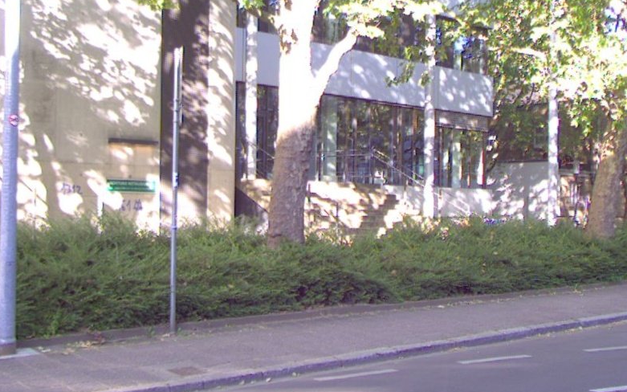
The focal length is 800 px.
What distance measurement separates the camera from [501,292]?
45.0 ft

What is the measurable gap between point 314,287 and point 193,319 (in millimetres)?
2175

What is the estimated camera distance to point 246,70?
2148 cm

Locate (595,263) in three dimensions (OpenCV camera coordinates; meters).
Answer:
(5.50, 1.27, 15.80)

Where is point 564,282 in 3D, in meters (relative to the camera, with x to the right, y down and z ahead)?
(4.71, 1.56, 15.14)

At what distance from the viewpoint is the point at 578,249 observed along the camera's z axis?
16064mm

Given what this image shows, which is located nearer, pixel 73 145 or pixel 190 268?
pixel 190 268

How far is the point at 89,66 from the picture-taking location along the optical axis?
17.3 meters

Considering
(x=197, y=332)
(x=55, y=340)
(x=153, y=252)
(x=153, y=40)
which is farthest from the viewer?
(x=153, y=40)

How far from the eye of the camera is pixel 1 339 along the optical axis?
7.80 m

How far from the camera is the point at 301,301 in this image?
10842 millimetres

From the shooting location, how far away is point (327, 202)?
21.2 metres

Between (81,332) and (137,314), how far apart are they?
772mm

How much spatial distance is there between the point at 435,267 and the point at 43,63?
30.3 feet

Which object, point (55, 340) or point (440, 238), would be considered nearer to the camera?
point (55, 340)

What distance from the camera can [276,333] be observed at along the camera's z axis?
30.7ft

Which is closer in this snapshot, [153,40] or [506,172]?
[153,40]

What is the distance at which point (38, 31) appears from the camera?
54.2 ft

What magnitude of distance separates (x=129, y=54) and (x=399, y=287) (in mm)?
8977

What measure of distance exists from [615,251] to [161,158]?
10119mm

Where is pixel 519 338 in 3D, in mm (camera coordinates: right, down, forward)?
(2616, 1754, 10241)

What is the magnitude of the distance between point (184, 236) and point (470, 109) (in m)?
24.8

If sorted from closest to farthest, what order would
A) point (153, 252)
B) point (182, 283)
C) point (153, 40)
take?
1. point (182, 283)
2. point (153, 252)
3. point (153, 40)
